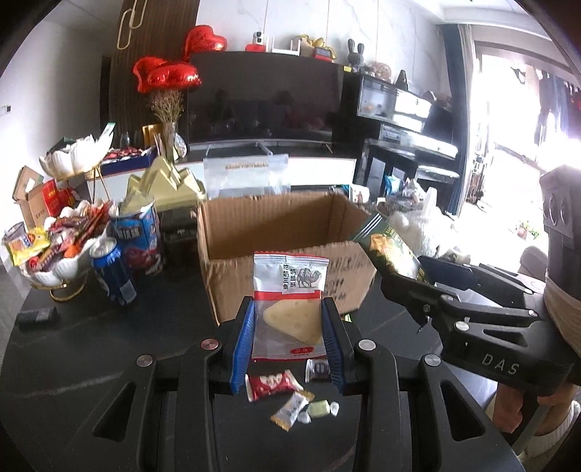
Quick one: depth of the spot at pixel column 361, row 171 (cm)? Roughly 170.8cm.
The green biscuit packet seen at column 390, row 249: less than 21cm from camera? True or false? True.
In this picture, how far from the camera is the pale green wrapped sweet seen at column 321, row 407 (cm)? Roughly 21.5cm.
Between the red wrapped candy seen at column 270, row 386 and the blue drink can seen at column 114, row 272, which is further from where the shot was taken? The blue drink can.
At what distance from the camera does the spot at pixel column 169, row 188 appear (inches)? Roughly 16.7in.
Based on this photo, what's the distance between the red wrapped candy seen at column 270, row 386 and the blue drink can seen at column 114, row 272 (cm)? Roughly 28.3cm.
